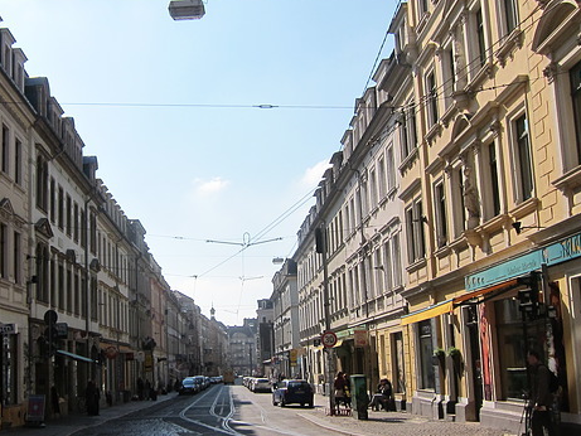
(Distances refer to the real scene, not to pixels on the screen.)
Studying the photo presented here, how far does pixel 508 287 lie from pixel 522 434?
3.50m

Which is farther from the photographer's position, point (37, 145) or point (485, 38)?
point (37, 145)

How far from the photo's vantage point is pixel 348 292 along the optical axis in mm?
47562

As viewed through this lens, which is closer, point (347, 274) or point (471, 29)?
point (471, 29)

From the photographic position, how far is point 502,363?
876 inches

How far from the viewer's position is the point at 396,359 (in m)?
35.4

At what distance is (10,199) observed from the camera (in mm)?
29642

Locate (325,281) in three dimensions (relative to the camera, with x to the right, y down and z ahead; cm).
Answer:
(156, 286, 3535)

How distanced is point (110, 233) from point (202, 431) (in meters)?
33.0

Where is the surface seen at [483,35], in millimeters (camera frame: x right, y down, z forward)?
(5320, -5050, 22488)

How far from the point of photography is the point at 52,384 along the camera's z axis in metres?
34.8

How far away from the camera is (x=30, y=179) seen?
32.7 m

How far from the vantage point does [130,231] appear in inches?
2648

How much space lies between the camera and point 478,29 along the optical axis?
22.9 m

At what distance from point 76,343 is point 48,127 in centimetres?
1194

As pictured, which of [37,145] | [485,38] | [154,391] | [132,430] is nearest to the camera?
[485,38]

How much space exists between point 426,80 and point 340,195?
2180 cm

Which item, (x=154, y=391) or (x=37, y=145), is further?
(x=154, y=391)

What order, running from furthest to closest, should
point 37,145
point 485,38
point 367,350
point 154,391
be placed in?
point 154,391
point 367,350
point 37,145
point 485,38

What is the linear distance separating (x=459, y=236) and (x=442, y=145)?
10.2ft

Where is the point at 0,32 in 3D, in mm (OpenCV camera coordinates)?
(-11511, -7397, 30462)

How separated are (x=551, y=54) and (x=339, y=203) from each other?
33.6m

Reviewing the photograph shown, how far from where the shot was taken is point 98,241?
1994 inches
